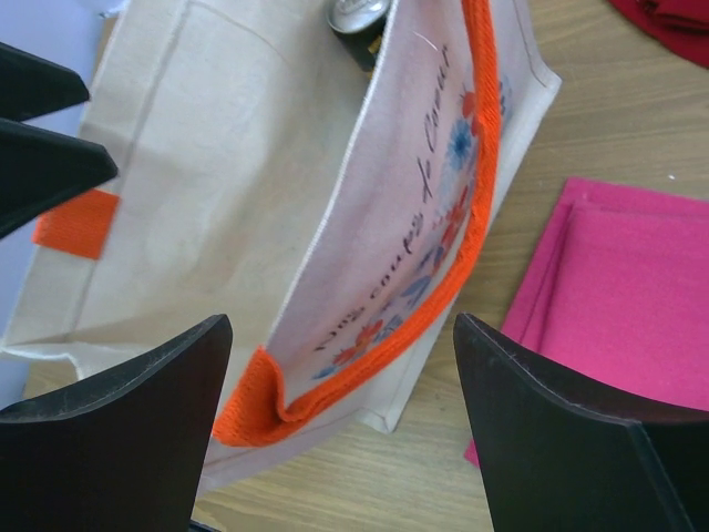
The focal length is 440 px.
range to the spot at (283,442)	254 mm
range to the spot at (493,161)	246 mm
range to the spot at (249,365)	155 mm
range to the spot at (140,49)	242 mm
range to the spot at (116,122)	246 mm
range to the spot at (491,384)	109 mm
